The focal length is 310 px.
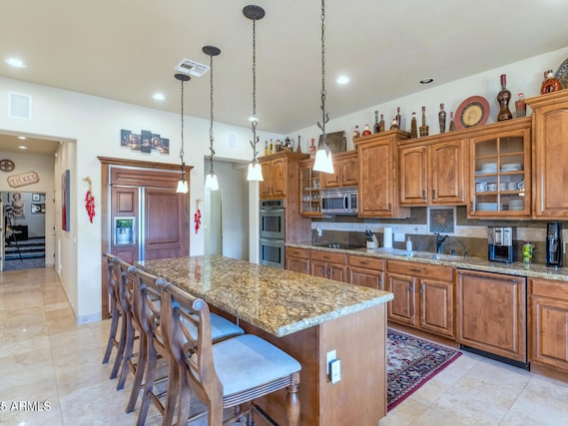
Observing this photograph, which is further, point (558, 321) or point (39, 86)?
point (39, 86)

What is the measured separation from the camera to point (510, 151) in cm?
296

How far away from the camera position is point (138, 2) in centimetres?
236

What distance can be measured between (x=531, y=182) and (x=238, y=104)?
11.8 ft

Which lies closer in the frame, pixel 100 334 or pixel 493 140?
pixel 493 140

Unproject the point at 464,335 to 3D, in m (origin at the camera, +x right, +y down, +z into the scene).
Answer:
(1.77, 1.20, 3.00)

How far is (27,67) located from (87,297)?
2766 mm

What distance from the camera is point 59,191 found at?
6.62 m

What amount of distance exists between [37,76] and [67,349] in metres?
3.01

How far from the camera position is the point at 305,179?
5274mm

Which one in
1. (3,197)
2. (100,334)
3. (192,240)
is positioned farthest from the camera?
(3,197)

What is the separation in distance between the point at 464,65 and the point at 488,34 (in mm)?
574

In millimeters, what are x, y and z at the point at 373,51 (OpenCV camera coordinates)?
(863, -1545, 2967)

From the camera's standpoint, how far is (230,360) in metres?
1.62

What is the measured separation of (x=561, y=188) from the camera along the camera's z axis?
2.55m

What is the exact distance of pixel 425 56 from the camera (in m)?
3.04

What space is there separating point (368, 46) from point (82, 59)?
282cm

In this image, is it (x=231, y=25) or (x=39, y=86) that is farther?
(x=39, y=86)

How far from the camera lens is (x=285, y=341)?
6.13 ft

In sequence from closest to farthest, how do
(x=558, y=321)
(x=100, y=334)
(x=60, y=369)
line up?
(x=558, y=321), (x=60, y=369), (x=100, y=334)

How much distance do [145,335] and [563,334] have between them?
3.18 m

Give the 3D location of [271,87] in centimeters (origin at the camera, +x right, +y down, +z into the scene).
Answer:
(-15, -155, 388)

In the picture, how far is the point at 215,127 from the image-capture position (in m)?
5.30
